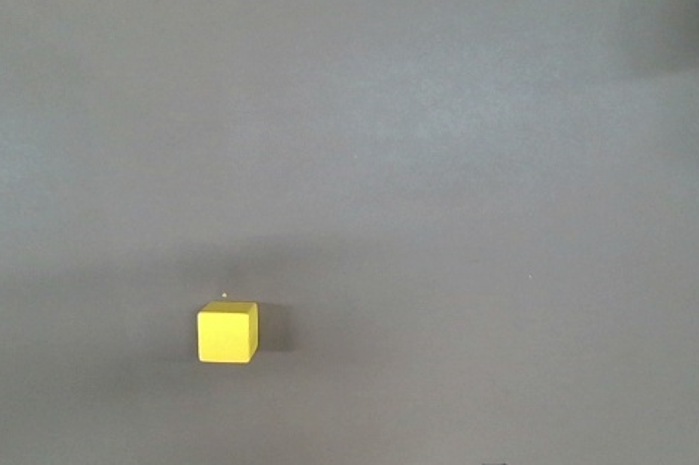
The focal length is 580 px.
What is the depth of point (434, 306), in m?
0.586
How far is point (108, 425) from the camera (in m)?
0.618
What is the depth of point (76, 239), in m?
0.586
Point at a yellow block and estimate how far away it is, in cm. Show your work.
Position in the image: (228, 325)
Edge pixels: (227, 301), (227, 362)
Span in pixels = 362 - 301 = 61 px
Actual span ≈ 5.9 cm
Distance = focal length * actual span / span in pixels = 580 * 5.9 / 61 = 56.1 cm
